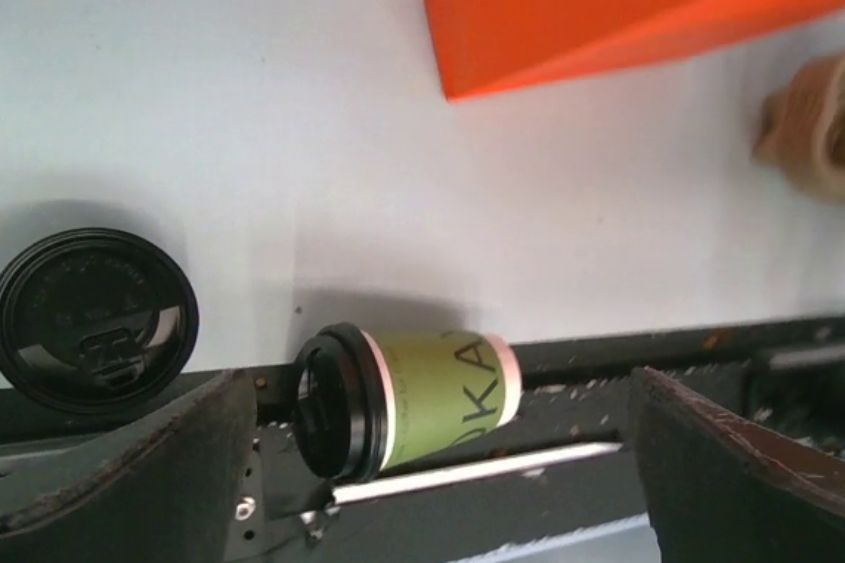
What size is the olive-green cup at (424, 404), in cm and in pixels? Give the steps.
Real size ≈ 13.1 cm
Edge pixels: (296, 401), (516, 407)
Size in pixels = √((516 - 296)² + (407 - 401)²) = 220 px
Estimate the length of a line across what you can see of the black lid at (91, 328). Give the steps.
Real size ≈ 9.1 cm
Edge pixels: (91, 229), (91, 413)
Size in pixels = 413 - 229 = 184 px
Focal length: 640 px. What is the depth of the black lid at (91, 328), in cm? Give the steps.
Depth = focal length · real size / size in pixels = 640 · 9.1 / 184 = 31.7 cm
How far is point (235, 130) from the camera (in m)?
0.35
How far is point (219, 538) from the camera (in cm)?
12.8
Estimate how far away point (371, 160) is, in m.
0.39
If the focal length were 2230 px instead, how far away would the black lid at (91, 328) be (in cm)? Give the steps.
Depth = focal length · real size / size in pixels = 2230 · 9.1 / 184 = 110.3 cm
